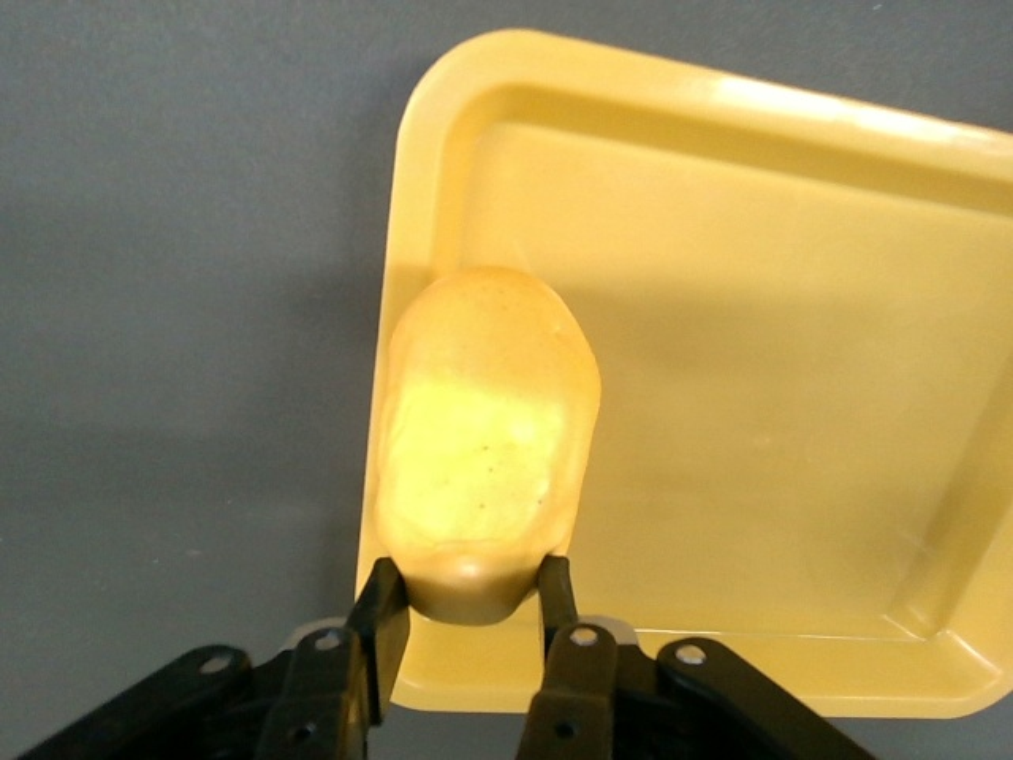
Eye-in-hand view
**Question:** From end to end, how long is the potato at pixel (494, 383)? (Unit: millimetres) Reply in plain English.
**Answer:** around 88 mm

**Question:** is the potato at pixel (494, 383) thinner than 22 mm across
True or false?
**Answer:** false

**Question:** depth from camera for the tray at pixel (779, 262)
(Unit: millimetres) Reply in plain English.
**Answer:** It's 241 mm away.

